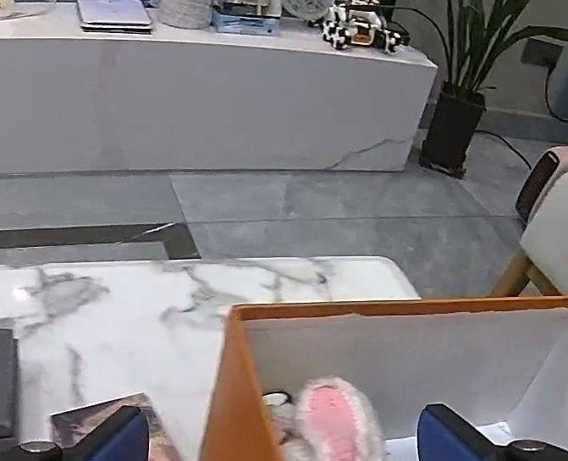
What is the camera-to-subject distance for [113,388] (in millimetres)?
361

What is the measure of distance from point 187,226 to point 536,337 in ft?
3.11

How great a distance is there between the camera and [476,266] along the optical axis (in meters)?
1.33

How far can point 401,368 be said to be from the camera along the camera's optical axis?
0.32 metres

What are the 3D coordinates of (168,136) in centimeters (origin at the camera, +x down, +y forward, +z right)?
(-20.1, 132.6, -24.4)

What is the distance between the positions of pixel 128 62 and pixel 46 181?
29.8 cm

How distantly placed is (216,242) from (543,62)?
1.36 meters

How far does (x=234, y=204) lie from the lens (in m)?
1.33

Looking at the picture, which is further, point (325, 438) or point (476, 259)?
point (476, 259)

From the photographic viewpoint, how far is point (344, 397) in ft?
0.91

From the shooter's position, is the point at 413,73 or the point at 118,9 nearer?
the point at 118,9

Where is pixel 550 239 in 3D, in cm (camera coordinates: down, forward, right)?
(1.0, 85.9, 38.4)

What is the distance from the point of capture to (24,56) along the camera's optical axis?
1107mm

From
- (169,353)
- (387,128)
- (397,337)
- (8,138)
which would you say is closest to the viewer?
(397,337)

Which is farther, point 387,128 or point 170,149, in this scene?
point 387,128

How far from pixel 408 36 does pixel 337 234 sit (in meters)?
0.58

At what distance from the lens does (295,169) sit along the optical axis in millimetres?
1493

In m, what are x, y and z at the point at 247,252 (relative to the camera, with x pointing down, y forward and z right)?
(0.041, 1.199, -0.069)

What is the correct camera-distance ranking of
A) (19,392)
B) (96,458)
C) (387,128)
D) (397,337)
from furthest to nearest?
1. (387,128)
2. (19,392)
3. (397,337)
4. (96,458)

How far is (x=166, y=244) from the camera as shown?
3.829ft

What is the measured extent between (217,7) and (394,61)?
0.42m

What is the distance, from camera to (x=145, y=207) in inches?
49.16

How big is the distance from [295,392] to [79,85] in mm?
1035
